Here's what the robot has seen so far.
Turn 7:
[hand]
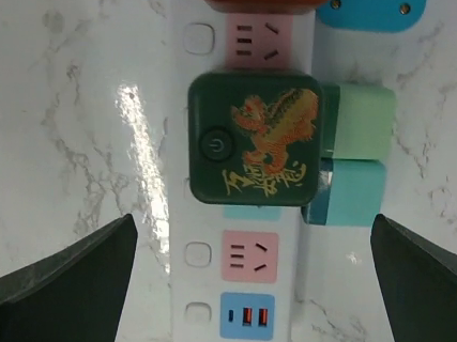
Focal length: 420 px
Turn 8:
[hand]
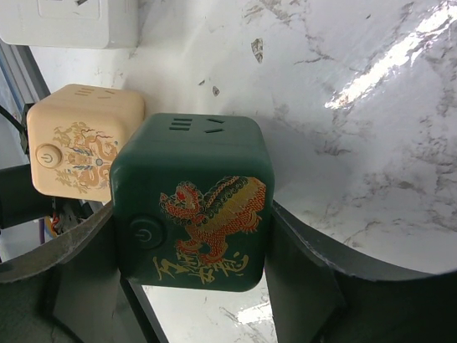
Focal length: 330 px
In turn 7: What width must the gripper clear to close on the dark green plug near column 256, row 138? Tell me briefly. Approximately 0.055 m.
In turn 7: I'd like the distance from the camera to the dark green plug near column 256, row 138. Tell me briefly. 0.173 m.
